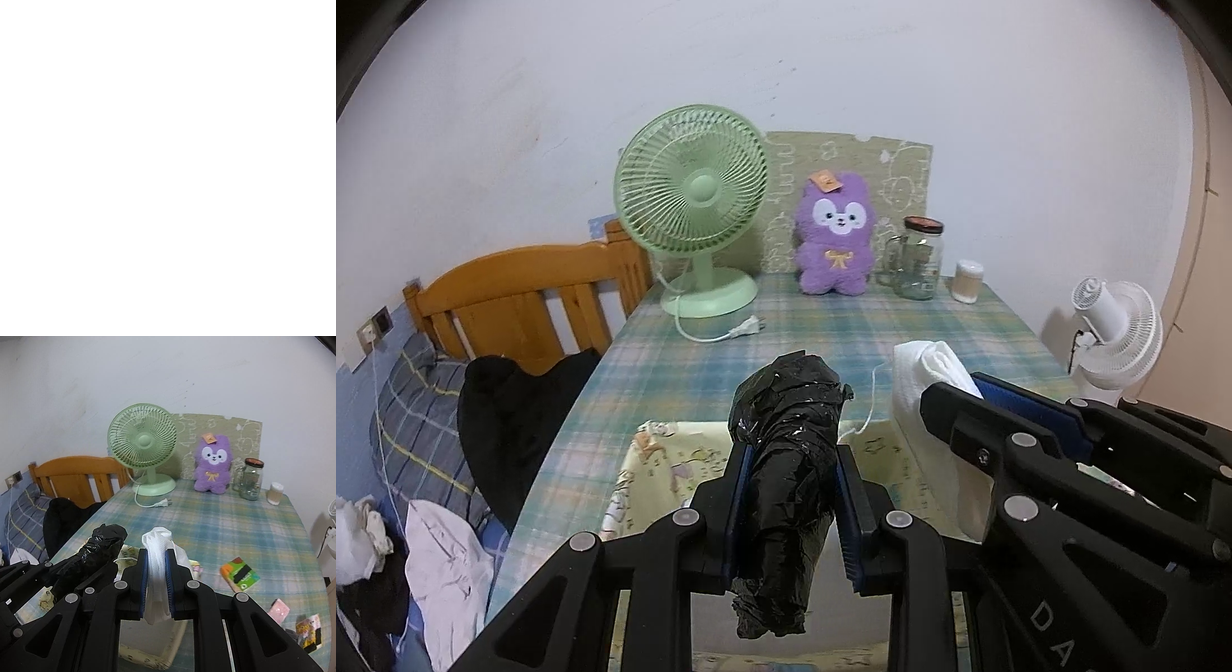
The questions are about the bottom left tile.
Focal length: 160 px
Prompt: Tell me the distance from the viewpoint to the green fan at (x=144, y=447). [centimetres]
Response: 44.0

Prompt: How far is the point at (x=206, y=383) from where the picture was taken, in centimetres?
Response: 45.3

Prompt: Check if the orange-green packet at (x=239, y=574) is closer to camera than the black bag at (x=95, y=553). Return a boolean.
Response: False

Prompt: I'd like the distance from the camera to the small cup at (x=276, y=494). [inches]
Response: 18.8

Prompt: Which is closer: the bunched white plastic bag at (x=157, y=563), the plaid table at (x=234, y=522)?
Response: bunched white plastic bag

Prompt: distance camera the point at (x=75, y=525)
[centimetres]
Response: 75.9

